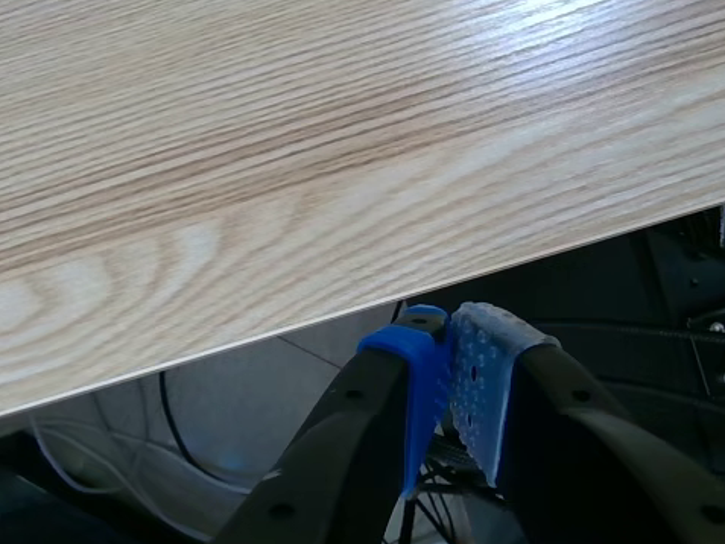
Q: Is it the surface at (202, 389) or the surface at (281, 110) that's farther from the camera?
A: The surface at (202, 389).
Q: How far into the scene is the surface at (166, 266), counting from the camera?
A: Around 0.164 metres.
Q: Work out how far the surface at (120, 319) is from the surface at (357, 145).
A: Around 0.079 metres.
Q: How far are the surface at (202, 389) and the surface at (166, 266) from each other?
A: Around 0.797 metres.
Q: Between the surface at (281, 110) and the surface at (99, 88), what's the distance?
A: Around 0.051 metres.
